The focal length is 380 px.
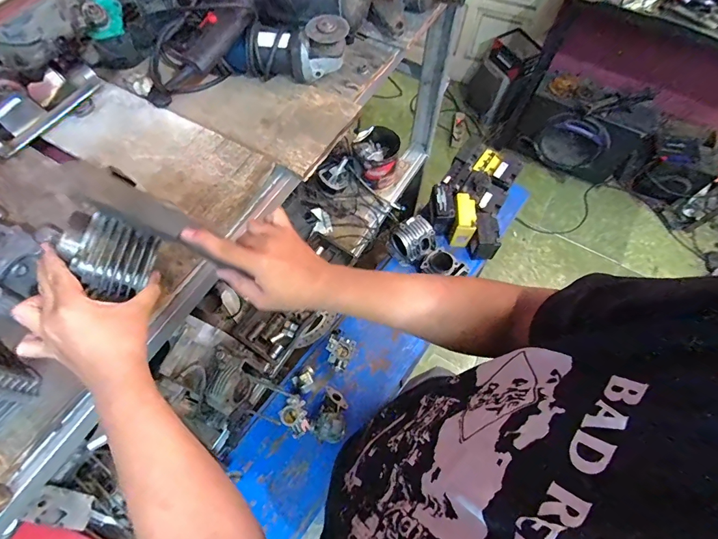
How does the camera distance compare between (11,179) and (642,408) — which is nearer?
(642,408)

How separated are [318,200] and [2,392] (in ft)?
2.952

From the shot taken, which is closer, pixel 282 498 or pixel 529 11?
pixel 282 498

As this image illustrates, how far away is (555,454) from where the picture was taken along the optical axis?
23.3 centimetres

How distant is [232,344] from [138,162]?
0.441m

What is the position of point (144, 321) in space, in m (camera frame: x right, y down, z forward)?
(-0.232, 0.056, 0.414)

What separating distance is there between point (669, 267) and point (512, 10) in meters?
1.312

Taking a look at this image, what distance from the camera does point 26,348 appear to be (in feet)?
1.289

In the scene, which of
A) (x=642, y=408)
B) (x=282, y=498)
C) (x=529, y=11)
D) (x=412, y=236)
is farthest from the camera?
(x=529, y=11)

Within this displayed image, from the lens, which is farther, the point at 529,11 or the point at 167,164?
the point at 529,11

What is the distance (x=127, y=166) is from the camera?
0.602 meters

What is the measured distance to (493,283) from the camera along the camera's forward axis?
1.505ft

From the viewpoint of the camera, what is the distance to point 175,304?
0.527 meters

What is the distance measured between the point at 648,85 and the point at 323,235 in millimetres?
1542

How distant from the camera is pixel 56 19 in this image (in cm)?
58.8

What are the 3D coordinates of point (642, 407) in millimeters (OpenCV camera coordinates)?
(165, 80, 223)

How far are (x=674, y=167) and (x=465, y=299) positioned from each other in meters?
1.698

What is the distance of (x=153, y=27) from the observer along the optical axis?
2.364 feet

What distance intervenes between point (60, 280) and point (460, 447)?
410 millimetres

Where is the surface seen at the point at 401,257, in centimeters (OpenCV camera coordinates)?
(13.1, -3.7, 118.0)

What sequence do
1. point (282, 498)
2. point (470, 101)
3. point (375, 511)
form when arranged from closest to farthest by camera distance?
point (375, 511) < point (282, 498) < point (470, 101)

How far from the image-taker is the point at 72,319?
373mm

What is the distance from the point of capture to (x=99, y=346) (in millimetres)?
374
